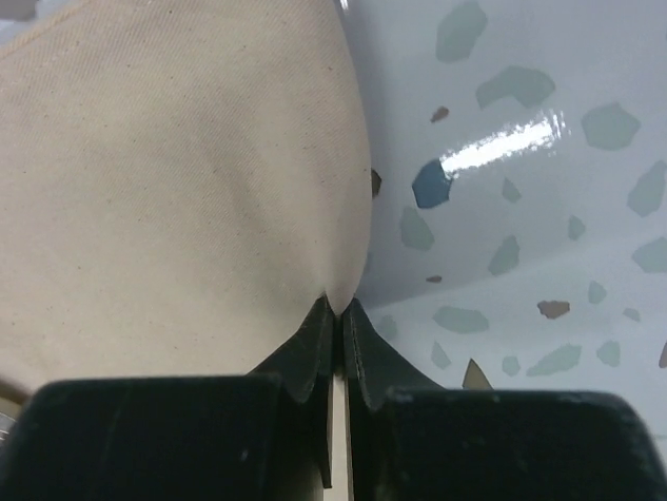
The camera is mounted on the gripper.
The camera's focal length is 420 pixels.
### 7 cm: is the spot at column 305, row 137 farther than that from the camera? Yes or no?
Yes.

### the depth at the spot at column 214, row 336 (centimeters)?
~15.8 cm.

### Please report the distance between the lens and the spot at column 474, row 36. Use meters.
~0.102 m.

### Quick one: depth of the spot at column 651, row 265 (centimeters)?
~13.1 cm.

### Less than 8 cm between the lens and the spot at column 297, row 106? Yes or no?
No.

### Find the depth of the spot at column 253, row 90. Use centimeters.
~11.1 cm.

